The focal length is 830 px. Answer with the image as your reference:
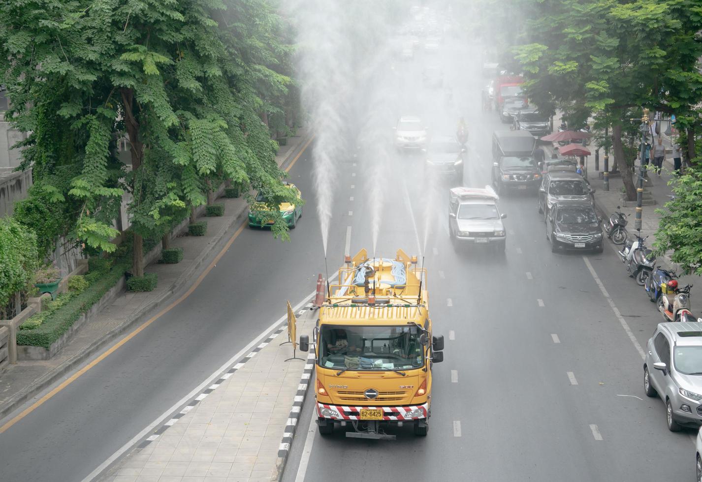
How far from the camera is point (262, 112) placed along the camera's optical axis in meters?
48.1

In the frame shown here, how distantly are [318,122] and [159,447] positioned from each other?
47577 mm

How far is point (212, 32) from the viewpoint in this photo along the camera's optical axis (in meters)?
27.7

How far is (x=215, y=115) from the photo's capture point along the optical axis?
91.6 feet

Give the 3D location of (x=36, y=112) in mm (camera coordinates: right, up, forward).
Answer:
(-10192, 4158, 27047)

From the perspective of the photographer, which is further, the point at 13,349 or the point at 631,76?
the point at 631,76

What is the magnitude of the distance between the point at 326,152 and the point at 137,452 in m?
40.5

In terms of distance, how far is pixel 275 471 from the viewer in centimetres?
1684

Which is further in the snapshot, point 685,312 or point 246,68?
point 246,68

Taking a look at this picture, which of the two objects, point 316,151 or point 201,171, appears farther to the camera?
point 316,151

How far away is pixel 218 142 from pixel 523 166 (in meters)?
20.6

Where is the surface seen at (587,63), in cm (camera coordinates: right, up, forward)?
(983, 739, 3466)

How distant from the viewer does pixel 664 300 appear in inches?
1033

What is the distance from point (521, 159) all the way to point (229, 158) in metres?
20.7

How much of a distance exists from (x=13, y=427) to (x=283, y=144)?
38265 mm

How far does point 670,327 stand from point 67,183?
18.4 metres

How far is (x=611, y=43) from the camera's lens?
33.5 meters

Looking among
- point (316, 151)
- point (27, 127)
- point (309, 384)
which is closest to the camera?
point (309, 384)

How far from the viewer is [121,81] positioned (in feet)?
84.1

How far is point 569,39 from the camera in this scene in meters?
34.8

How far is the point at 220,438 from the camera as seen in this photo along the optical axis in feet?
61.5

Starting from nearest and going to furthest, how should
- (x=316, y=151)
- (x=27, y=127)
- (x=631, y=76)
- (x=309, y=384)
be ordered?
(x=309, y=384) < (x=27, y=127) < (x=631, y=76) < (x=316, y=151)

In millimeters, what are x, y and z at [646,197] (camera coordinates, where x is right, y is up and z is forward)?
(14417, 2104, 40750)
